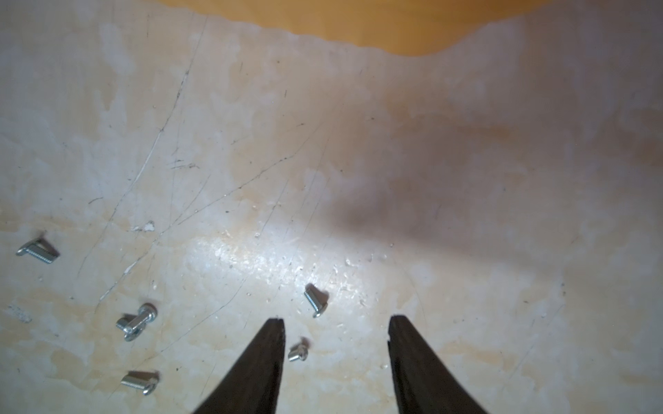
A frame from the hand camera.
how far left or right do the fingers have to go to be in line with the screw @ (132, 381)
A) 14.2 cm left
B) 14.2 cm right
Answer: A
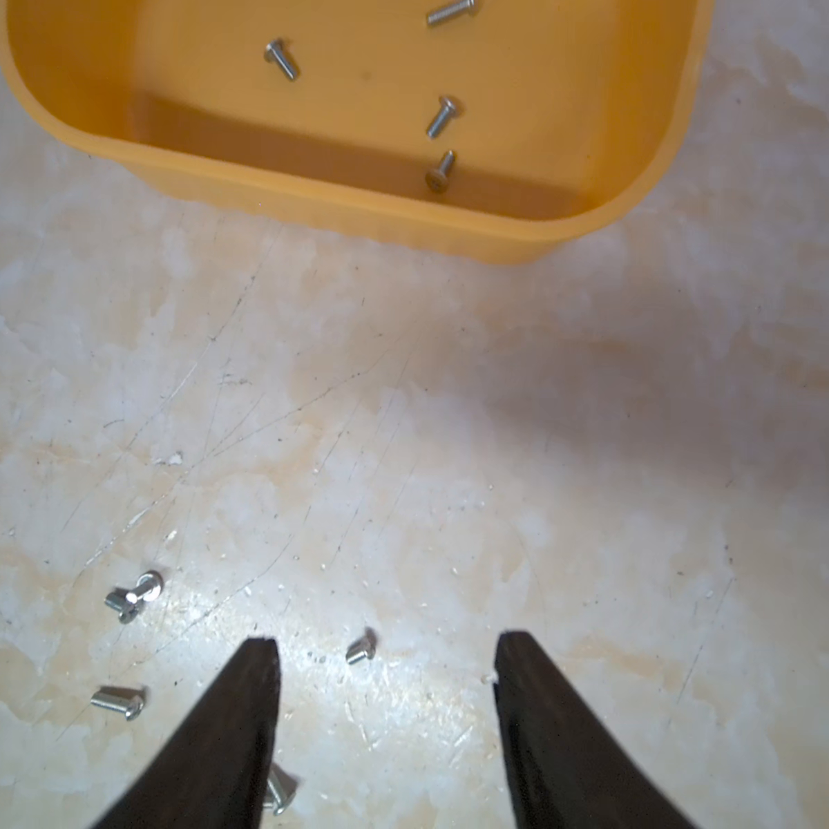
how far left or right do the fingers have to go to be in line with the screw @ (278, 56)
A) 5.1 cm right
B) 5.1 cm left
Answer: B
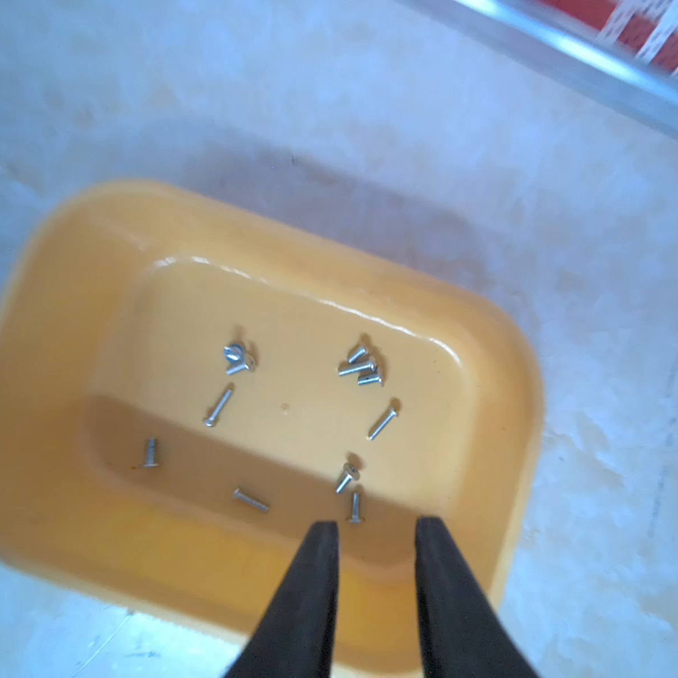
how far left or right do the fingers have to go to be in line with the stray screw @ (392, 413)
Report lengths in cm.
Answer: 1.2 cm right
